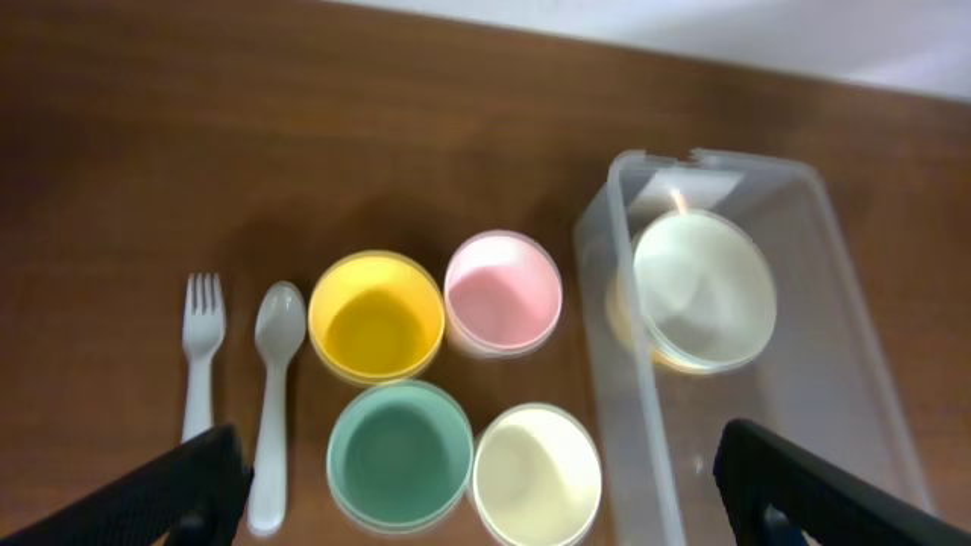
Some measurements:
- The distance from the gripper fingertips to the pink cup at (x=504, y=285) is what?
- Close to 26.0 centimeters.
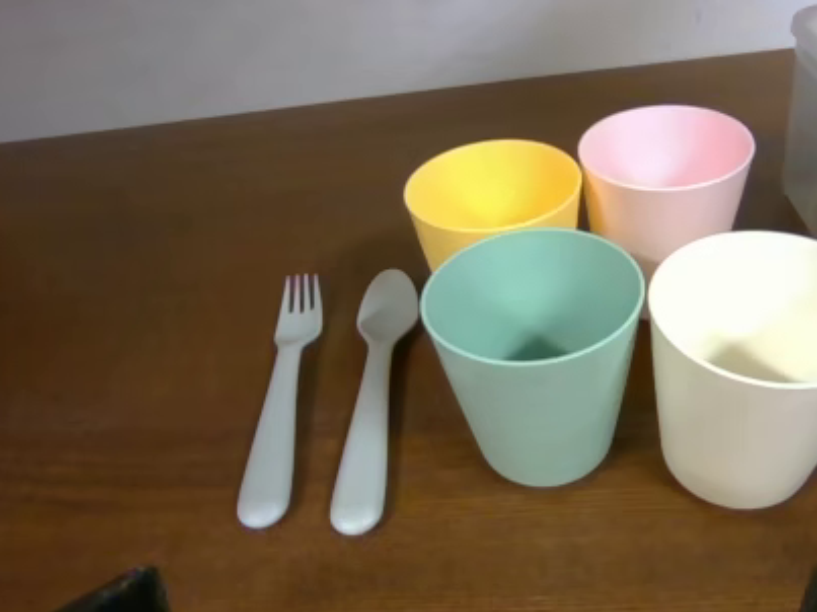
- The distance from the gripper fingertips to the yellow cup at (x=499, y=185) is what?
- Close to 25.6 centimeters.
